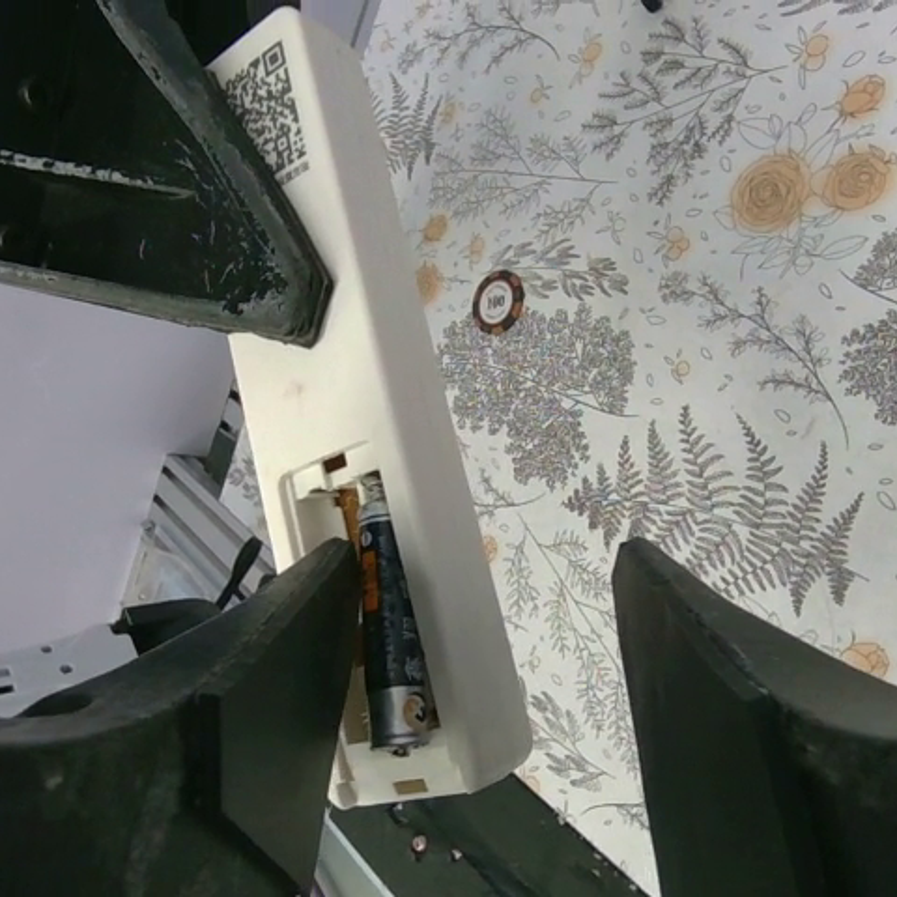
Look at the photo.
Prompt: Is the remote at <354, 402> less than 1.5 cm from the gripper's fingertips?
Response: No

